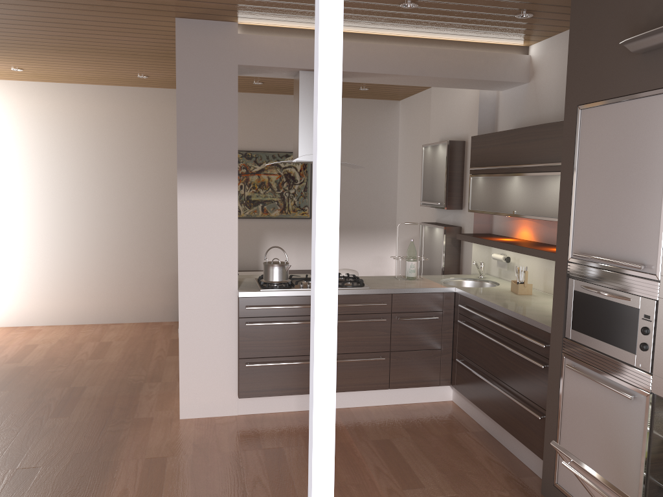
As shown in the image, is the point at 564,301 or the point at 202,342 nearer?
the point at 564,301

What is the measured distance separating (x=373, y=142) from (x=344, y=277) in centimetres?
309

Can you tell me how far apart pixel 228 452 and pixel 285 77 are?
2.64 m

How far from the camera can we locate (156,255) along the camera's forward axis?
6691mm

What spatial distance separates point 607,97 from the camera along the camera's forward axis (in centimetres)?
258

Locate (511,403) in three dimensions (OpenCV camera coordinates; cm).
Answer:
(109, 94, 349)

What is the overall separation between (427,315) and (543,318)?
3.55 ft

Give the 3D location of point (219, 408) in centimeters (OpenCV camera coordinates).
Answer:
(-79, 113, 405)

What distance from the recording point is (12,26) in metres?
3.99

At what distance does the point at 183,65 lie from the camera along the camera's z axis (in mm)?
3751

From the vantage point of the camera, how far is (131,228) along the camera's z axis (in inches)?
260

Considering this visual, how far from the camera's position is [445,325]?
4274 millimetres

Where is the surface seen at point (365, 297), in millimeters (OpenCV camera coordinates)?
(244, 350, 4115)

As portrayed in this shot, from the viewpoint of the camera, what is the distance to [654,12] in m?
2.31

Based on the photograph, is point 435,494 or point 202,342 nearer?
point 435,494

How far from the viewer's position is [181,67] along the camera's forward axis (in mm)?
3753

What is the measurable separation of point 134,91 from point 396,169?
10.5 ft

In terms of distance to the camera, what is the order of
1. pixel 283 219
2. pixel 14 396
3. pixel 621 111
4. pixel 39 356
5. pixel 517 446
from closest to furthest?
pixel 621 111, pixel 517 446, pixel 14 396, pixel 39 356, pixel 283 219

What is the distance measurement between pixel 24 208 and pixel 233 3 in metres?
4.18

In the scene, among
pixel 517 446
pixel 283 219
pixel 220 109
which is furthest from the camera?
pixel 283 219

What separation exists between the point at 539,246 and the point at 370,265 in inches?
140

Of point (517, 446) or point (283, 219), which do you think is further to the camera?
point (283, 219)

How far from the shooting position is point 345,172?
706cm
